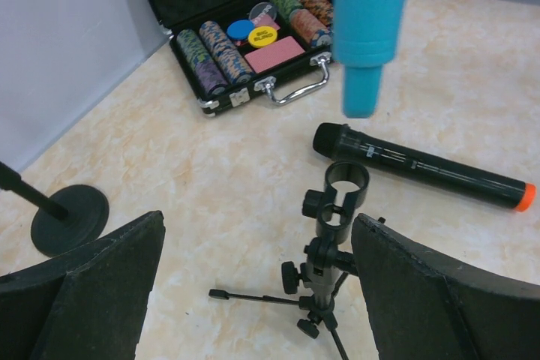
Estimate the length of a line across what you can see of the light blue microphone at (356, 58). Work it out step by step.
True size ≈ 2.7 cm
Edge pixels: (335, 58), (392, 58)
Size in the image = 392 − 335 = 57 px
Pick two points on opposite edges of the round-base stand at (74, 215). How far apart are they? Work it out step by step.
True size ≈ 10.9 cm
Edge pixels: (31, 234), (107, 201)
Size in the image = √((107 − 31)² + (234 − 201)²) = 83 px
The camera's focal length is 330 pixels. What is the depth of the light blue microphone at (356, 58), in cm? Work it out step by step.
Distance = focal length × true size ÷ size in the image = 330 × 2.7 ÷ 57 = 15.6 cm
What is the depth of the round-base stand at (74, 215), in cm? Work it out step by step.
Distance = focal length × true size ÷ size in the image = 330 × 10.9 ÷ 83 = 43.3 cm
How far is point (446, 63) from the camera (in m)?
0.490
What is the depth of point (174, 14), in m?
0.591
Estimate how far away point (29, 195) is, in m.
0.386
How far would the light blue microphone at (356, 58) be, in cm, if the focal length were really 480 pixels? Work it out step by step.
Distance = focal length × true size ÷ size in the image = 480 × 2.7 ÷ 57 = 22.7 cm
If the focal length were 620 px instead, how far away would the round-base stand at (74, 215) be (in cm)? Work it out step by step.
Distance = focal length × true size ÷ size in the image = 620 × 10.9 ÷ 83 = 81.4 cm
